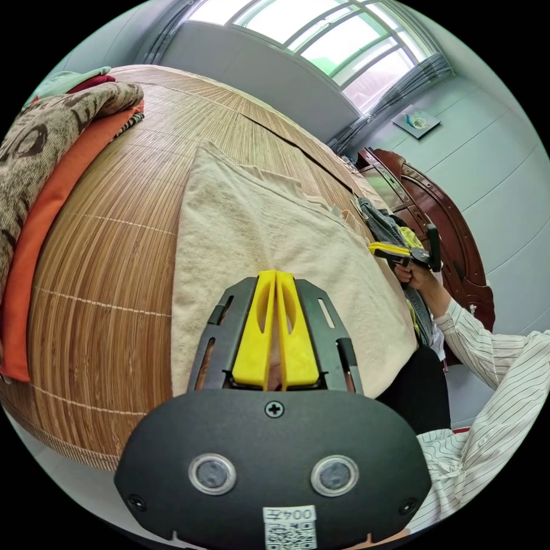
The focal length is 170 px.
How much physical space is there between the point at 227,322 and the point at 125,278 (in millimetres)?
98

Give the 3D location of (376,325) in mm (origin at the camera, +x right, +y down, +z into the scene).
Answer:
(206, 101, 299)

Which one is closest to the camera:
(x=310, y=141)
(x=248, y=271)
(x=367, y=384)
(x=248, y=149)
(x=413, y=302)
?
(x=248, y=271)

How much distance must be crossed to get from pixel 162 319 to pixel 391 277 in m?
0.624

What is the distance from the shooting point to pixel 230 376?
0.062 m

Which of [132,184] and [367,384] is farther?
[367,384]

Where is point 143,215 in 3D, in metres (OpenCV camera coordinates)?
(-0.129, -0.059, 0.132)

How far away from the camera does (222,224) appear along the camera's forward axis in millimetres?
169

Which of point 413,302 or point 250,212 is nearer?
point 250,212

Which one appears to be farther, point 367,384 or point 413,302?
point 413,302

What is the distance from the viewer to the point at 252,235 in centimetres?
19.1

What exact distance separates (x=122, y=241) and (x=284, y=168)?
42.2cm

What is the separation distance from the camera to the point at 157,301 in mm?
113

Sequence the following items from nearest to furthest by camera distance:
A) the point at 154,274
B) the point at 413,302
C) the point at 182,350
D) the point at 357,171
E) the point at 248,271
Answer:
the point at 182,350 < the point at 154,274 < the point at 248,271 < the point at 413,302 < the point at 357,171

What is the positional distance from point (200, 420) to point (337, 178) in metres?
0.984

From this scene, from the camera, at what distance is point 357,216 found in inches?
26.27

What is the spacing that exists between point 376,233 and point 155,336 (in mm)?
812

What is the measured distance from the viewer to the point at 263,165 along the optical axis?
33.6 cm

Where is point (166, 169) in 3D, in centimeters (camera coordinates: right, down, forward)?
(-14.3, -14.0, 17.1)

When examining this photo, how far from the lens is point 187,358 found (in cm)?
9.4

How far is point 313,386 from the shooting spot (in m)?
0.060

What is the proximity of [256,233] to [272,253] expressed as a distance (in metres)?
0.030

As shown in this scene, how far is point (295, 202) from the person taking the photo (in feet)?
1.036
